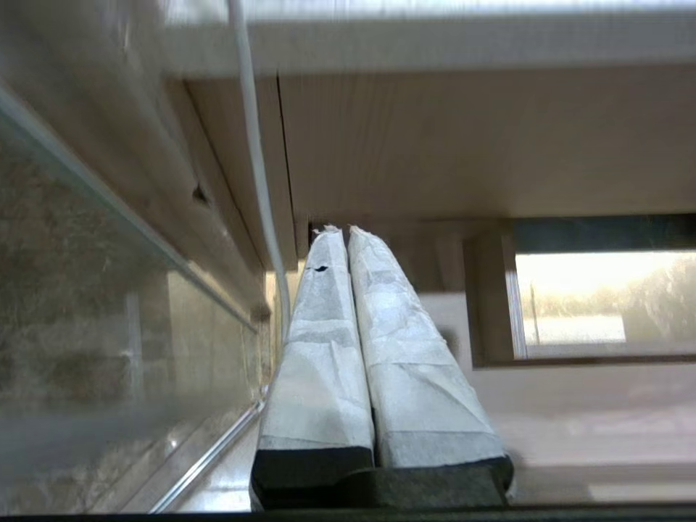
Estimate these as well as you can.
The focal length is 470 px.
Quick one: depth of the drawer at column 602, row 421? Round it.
75 cm

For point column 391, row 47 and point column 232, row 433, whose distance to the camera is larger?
point column 232, row 433

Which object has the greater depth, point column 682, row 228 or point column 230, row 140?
point column 682, row 228

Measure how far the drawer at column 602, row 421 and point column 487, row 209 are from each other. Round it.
42 cm

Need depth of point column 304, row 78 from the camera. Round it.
29 cm

